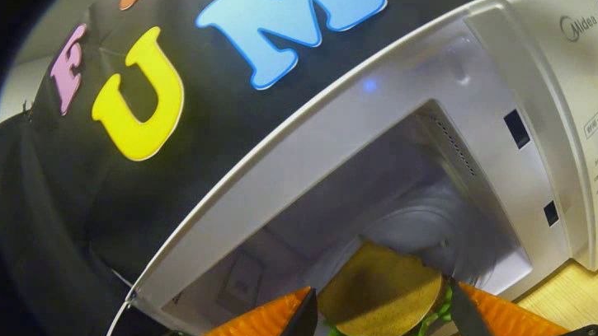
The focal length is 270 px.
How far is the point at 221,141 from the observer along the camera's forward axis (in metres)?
0.596

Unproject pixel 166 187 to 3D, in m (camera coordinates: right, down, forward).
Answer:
(-0.354, 0.049, 0.647)

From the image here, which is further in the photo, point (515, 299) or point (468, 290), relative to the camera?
point (515, 299)

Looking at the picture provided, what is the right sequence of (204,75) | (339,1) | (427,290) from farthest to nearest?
(204,75) > (339,1) > (427,290)

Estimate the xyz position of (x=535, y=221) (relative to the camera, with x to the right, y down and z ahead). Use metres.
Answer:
(0.140, 0.037, 0.114)

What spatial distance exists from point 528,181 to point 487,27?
94 millimetres

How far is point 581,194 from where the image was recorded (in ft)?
0.276

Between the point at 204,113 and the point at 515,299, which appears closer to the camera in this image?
the point at 515,299

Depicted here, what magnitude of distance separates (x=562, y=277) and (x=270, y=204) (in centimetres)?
24.0

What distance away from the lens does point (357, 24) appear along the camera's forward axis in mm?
483

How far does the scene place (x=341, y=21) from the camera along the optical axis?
48.7 cm

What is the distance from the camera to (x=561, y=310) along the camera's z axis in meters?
0.103

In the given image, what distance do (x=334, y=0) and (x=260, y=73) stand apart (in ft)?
0.785

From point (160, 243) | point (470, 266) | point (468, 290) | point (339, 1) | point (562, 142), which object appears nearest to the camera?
point (562, 142)

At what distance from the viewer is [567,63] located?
6.1 cm

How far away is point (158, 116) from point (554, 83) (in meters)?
0.715

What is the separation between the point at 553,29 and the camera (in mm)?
57

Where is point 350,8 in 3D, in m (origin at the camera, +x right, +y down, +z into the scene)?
(0.075, -0.389, 0.474)

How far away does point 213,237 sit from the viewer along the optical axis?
0.122 m

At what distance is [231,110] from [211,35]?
0.721 feet

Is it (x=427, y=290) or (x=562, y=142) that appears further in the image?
(x=427, y=290)

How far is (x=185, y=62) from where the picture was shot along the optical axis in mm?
559

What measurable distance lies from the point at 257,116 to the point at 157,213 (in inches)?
16.40
